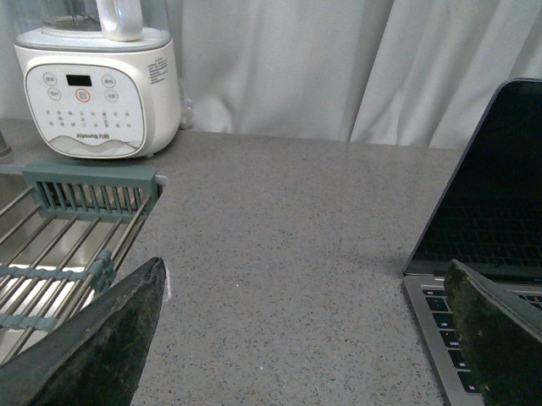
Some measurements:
What's the depth to the metal sink rack seen at x=69, y=238? Answer in a sentence. Answer: I'd estimate 0.490m.
Estimate depth: the surface at x=461, y=174. Tell me briefly. Answer: Depth: 0.265m.
I want to know how far the white Joyoung blender seen at x=97, y=85 is from the camera. Tell me briefly. Answer: About 0.455m from the camera.
For my depth test, please say which of the surface at x=260, y=126 and the surface at x=453, y=280 is the farther object. Answer in a sentence. Answer: The surface at x=260, y=126 is further.
how far away is the surface at x=20, y=304 from the camera in this shot
Tell me briefly. Answer: Approximately 0.386m.
